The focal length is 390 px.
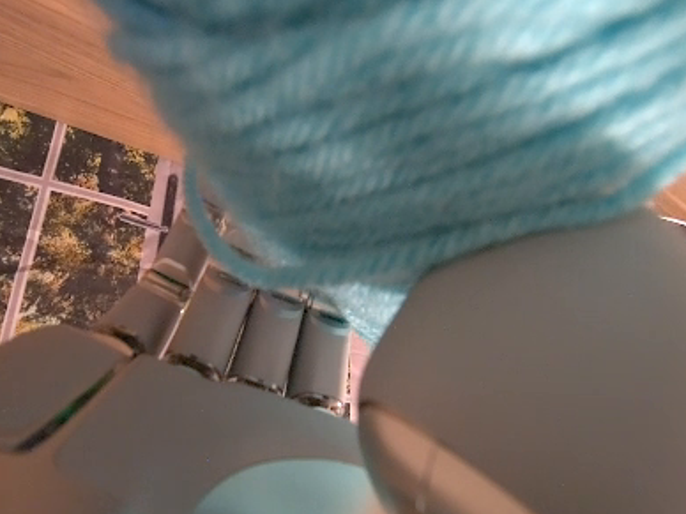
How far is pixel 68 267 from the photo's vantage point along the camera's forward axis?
426mm

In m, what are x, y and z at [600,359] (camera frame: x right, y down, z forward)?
(0.030, 0.012, 0.050)

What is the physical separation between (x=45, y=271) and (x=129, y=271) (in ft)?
0.291

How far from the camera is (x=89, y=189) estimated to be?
467 millimetres

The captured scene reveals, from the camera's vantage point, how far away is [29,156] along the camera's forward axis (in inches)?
17.34

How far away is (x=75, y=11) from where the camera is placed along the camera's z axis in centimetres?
34.3

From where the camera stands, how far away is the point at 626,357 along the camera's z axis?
49 millimetres

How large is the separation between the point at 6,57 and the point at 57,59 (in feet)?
0.174

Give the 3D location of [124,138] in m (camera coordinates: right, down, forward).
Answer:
(-0.287, -0.142, 0.498)

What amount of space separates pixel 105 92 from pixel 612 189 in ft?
1.655

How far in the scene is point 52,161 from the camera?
45.3 centimetres

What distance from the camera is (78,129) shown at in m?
0.481

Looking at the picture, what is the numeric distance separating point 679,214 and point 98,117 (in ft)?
2.843

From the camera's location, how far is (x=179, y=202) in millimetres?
529

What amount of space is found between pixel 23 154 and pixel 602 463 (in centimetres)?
58.2

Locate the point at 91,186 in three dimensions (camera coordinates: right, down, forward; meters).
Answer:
(-0.318, -0.082, 0.470)

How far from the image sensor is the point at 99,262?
0.448 metres

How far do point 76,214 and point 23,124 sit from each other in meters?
0.117
